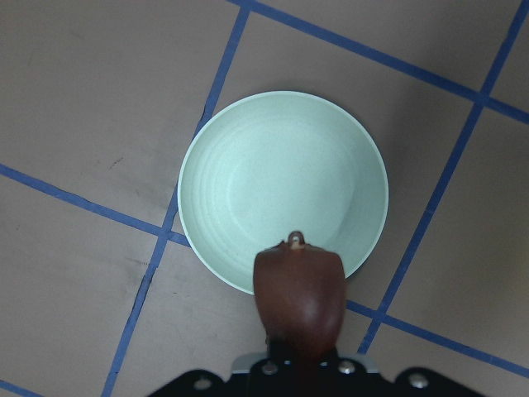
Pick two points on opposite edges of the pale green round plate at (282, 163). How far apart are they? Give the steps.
Actual size ≈ 19.8 cm
Edge pixels: (179, 207), (384, 170)
Apparent size = √((384 - 179)² + (207 - 170)²) = 208 px
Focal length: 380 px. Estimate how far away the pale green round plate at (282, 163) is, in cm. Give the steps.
Distance = focal length · actual size / apparent size = 380 · 19.8 / 208 = 36.2 cm
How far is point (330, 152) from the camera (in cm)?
37.7
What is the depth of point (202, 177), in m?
0.379
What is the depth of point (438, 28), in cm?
35.9
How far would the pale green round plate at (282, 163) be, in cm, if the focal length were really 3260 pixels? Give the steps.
Distance = focal length · actual size / apparent size = 3260 · 19.8 / 208 = 310.3 cm
